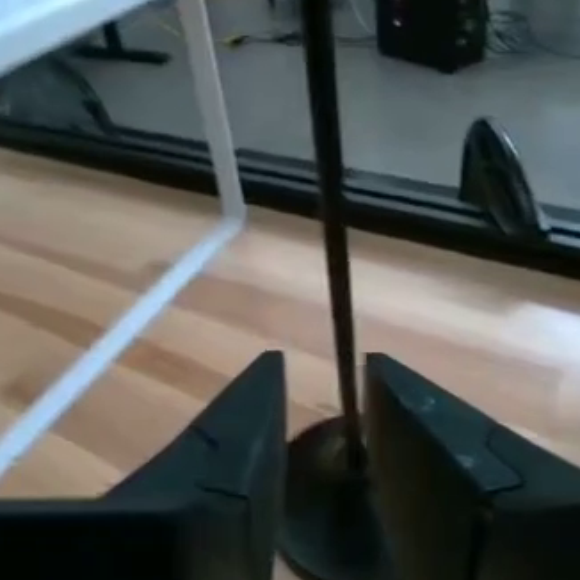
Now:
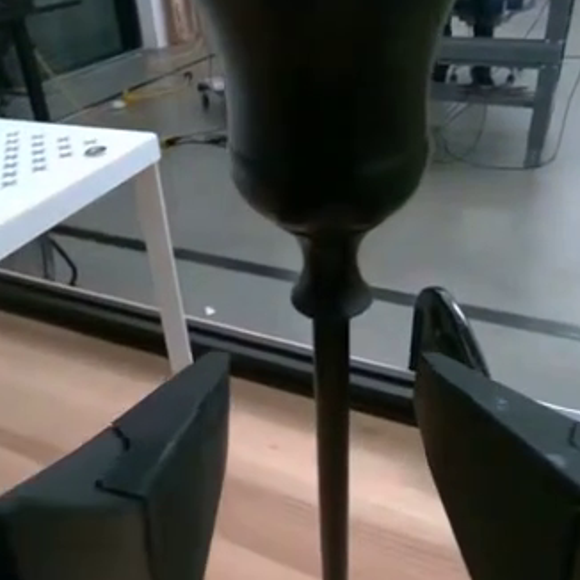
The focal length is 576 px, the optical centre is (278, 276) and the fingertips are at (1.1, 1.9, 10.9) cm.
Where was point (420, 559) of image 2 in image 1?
[449, 355]
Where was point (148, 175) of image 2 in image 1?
out of view
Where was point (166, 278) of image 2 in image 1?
[212, 106]
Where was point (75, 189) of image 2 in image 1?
out of view
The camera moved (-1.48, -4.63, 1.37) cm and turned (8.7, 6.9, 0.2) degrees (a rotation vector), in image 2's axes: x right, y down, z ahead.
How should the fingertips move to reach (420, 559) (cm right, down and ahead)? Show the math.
Match in image 1: (449, 355)
Lens distortion: small
Corrected for the turn = (449, 355) rotated by (-8.7, -6.9, -0.2) degrees = (380, 443)
Shift in y = 443 - 559 = -116 px
Pixels from centre = 443 - 276 = 167 px
Depth = (focal length × move down - pixels from centre × move ahead) / shift = (576 × (-4.63) - 167 × 1.37) / (-116) = (-2666.88 - 228.79) / (-116) = -2895.67 / (-116) = 25.0 cm
Right of the camera = (x - centre x) × depth / focal length = (420 - 278) × 25.0 / 576 = 6.2 cm
Down from the camera = (y - centre y) × depth / focal length = (559 - 276) × 25.0 / 576 = 12.3 cm
From the fingertips = (right, down, depth) - fingertips = (6.2, 12.3, 25.0) - (1.1, 1.9, 10.9) = (5.1, 10.4, 14.1) cm
If I closed now, would that point be between the fingertips? no
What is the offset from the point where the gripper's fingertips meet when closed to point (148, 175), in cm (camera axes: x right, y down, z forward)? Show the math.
Match in image 1: out of view, so can't triangulate
Depth by eye ≈ 27.4 cm
Right of the camera = (x - centre x) × depth / focal length = (148 - 278) × 27.4 / 576 = -6.2 cm
Down from the camera = (y - centre y) × depth / focal length = (175 - 276) × 27.4 / 576 = -4.8 cm
From the fingertips = (right, down, depth) - fingertips = (-6.2, -4.8, 27.4) - (1.1, 1.9, 10.9) = (-7.3, -6.7, 16.5) cm
If I closed now, would that point be between the fingertips? no
